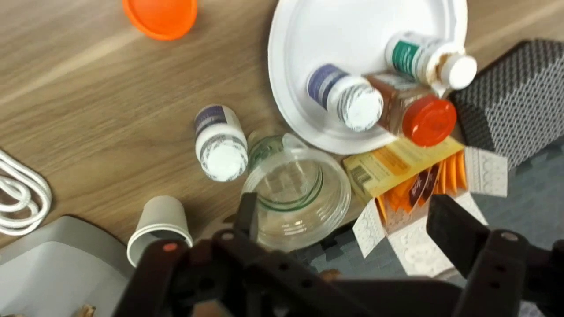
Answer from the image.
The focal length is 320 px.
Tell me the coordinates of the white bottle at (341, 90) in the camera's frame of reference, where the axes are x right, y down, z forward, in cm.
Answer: (5.1, -6.1, 28.5)
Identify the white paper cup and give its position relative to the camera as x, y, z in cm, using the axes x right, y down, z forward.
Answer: (-11.8, 6.3, 31.2)
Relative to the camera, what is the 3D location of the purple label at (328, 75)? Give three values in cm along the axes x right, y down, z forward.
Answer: (4.3, -8.2, 31.0)
